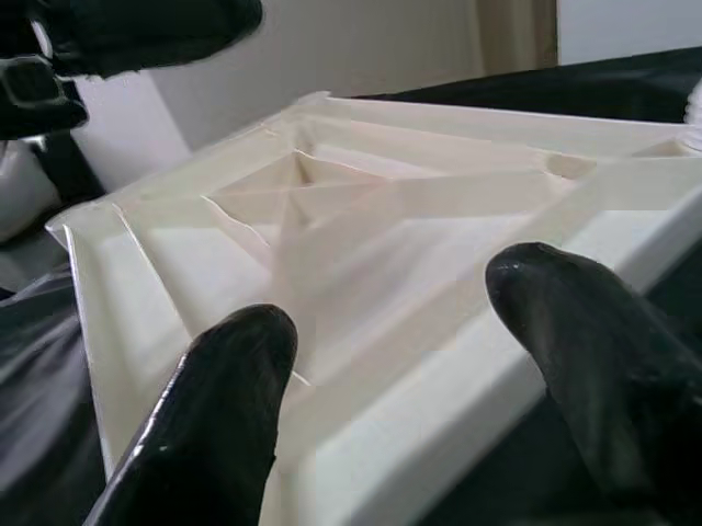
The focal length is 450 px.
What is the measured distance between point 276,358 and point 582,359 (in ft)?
0.176

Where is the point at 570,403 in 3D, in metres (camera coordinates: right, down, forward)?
(0.036, 0.024, 0.074)

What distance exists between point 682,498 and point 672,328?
0.88 inches

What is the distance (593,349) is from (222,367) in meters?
0.057

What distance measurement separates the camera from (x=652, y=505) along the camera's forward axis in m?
0.061

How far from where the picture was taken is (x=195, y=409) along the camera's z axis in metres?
0.063

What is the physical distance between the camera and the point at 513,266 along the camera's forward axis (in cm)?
9.4

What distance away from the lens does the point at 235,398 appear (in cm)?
6.9

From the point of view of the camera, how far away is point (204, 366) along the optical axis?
70mm

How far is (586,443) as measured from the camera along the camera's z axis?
71 mm

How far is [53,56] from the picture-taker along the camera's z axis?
0.127m

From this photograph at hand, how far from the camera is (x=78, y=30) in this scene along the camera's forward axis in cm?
12.7

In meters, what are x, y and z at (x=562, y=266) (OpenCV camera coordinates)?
(0.039, 0.002, 0.082)

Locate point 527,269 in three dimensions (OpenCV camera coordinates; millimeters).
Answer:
(35, 2, 89)

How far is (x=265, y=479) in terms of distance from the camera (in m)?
0.080
